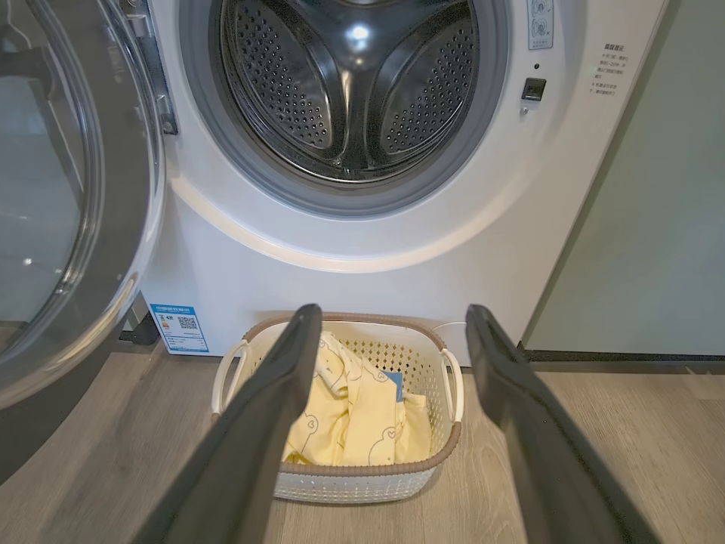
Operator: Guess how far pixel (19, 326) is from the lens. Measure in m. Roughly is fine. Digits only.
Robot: 0.29
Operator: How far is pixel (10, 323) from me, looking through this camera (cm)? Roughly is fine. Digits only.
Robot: 30
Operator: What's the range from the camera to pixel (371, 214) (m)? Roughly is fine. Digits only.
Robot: 0.50
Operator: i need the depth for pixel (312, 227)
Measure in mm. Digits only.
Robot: 509
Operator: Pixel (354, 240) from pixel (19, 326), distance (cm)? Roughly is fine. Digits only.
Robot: 35
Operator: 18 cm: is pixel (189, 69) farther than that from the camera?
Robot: yes
